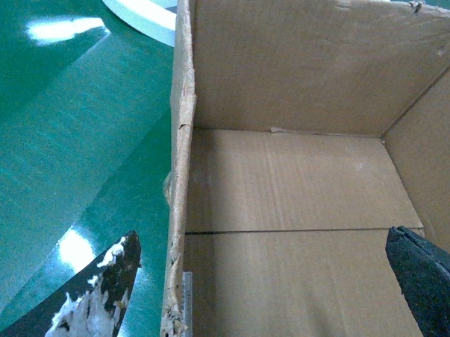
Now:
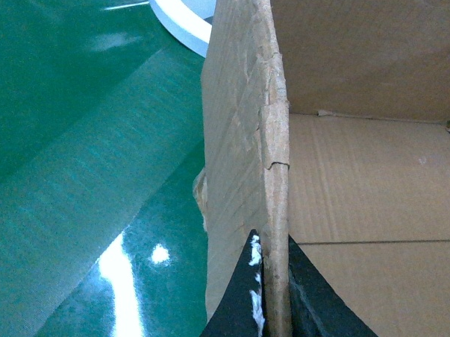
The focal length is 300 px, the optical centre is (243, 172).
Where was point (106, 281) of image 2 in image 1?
[69, 262]
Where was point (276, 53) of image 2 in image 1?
moved
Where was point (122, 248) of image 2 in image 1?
[84, 228]
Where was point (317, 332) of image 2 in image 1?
on the gripper
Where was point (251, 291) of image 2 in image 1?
on the gripper
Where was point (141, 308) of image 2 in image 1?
hidden
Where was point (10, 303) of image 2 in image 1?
out of view
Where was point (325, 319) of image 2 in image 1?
on the gripper
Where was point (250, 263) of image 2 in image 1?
on the gripper
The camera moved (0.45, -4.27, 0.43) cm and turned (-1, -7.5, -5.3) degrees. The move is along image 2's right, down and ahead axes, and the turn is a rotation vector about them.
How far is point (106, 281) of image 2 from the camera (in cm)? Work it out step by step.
Same point in image 1: (69, 262)
Lens distortion: small
Without the rotation = (69, 262) rotated by (1, 7.5, 5.3) degrees = (112, 237)
Parallax in y = 237 - 281 = -44 px
Pixels from centre = 237 - 172 = 65 px
Depth = (focal length · move down - pixels from centre · move ahead) / parallax = (300 · (-4.27) - 65 · 0.43) / (-44) = (-1281 - 27.95) / (-44) = -1308.95 / (-44) = 29.7 cm
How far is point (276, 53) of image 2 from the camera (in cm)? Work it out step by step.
Same point in image 1: it moved, so can't triangulate
Depth ≈ 10.0 cm
